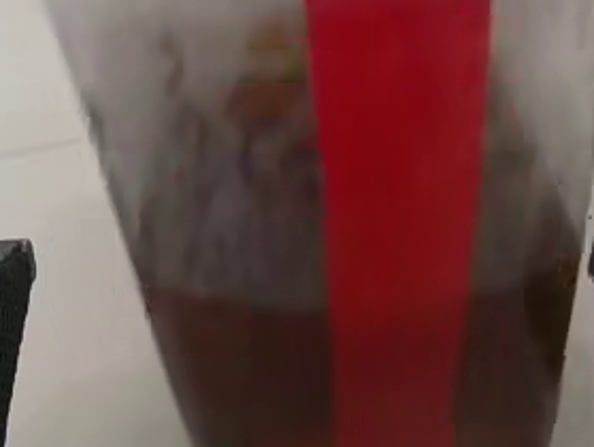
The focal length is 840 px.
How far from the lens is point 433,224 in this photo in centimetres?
7.7

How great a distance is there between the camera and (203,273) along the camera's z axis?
82 mm

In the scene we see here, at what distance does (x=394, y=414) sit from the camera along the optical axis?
0.091 meters

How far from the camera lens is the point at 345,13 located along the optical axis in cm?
6.6

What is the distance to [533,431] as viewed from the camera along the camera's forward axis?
10.8 cm

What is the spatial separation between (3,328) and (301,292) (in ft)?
0.111

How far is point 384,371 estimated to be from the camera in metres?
0.086

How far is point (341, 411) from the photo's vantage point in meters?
0.090

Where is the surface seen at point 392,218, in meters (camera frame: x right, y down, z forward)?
(0.008, -0.001, 0.076)

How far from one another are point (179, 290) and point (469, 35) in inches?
1.48

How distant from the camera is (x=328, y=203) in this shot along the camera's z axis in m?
0.075

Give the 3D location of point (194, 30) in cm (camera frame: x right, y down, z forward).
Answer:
(-0.9, -1.7, 7.3)

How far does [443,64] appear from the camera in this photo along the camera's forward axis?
0.227ft

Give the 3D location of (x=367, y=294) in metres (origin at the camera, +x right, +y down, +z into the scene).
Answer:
(0.006, 0.007, 0.080)
